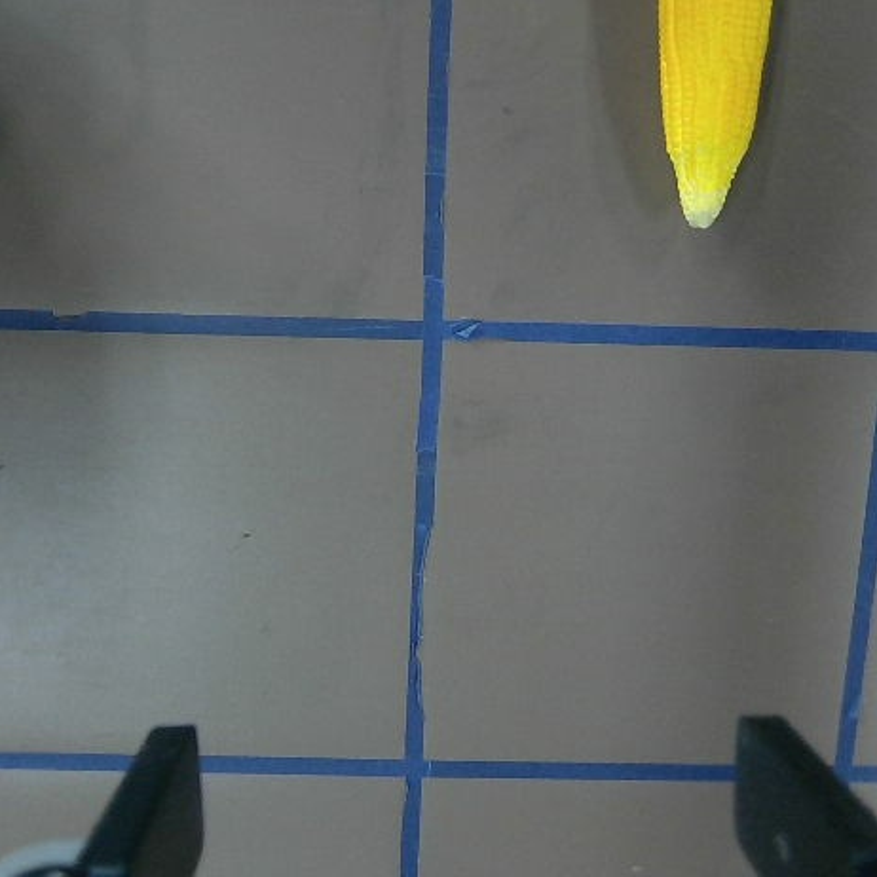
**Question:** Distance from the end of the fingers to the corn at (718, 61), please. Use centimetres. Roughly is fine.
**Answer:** ~34 cm

